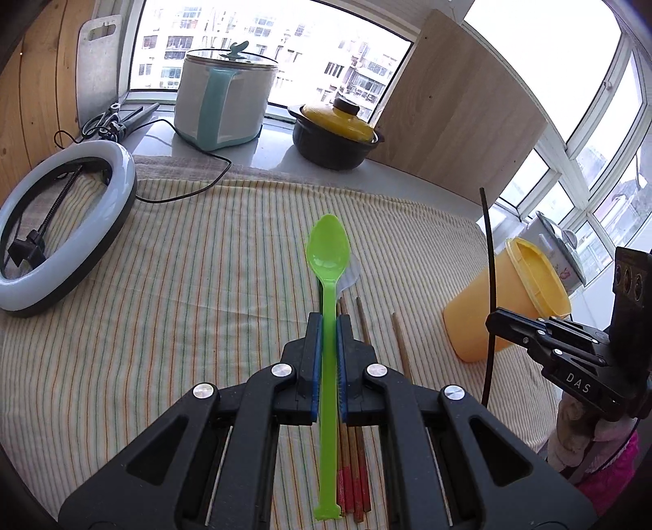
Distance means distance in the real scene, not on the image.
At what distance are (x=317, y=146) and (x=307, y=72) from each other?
24.4 cm

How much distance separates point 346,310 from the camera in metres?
0.257

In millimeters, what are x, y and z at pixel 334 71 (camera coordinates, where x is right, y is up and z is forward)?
(18, 435, 468)

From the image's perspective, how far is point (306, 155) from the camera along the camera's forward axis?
0.428m

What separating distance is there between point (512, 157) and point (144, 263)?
0.931 metres

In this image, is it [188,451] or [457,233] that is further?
[457,233]

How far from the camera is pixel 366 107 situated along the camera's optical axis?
0.554 m

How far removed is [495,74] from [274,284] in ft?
2.267

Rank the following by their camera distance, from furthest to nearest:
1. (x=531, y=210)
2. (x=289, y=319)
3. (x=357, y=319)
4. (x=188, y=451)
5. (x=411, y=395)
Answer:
(x=531, y=210), (x=357, y=319), (x=289, y=319), (x=411, y=395), (x=188, y=451)

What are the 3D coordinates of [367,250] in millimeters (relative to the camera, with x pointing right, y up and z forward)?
(54, 9, 331)

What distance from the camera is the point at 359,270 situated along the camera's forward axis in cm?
30.1

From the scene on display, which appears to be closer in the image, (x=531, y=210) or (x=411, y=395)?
(x=411, y=395)

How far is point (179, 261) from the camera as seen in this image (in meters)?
0.213

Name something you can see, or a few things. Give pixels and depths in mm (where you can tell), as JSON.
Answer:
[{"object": "black chopstick", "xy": [489, 265]}, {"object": "striped cloth", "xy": [204, 265], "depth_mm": 223}, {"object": "green plastic spoon", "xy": [328, 249], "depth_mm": 141}, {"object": "leaning wooden board", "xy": [461, 122], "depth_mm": 500}, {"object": "rice cooker", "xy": [220, 106], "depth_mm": 270}, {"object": "yellow lid", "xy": [334, 120], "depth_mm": 383}]

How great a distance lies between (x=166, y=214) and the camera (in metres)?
0.238

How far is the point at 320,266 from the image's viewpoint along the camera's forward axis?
0.446 ft

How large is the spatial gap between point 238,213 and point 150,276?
12.9 centimetres

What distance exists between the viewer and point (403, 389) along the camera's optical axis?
0.220ft
